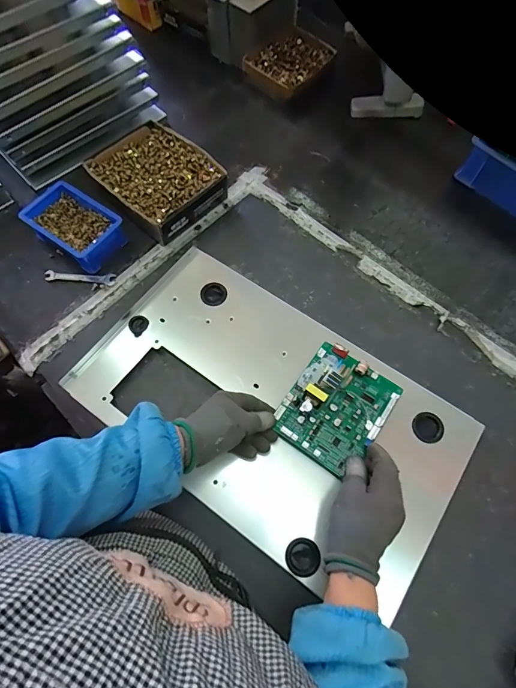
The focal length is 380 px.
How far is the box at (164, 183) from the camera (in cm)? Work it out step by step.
Edges: (124, 137), (201, 218)
Actual span across the view: about 20.5 cm
Span in the image = sqrt((201 - 124)^2 + (218 - 137)^2) = 112 px
Distance = focal length * actual span / span in the image = 380 * 20.5 / 112 = 69.6 cm
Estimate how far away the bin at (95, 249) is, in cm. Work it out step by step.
Edges: (37, 197), (114, 254)
Actual span across the view: about 16.5 cm
Span in the image = sqrt((114 - 37)^2 + (254 - 197)^2) = 96 px
Distance = focal length * actual span / span in the image = 380 * 16.5 / 96 = 65.3 cm
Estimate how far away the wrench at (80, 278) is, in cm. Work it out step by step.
Edges: (44, 275), (116, 280)
Actual span across the view: about 12.1 cm
Span in the image = sqrt((116 - 44)^2 + (280 - 275)^2) = 72 px
Distance = focal length * actual span / span in the image = 380 * 12.1 / 72 = 63.9 cm
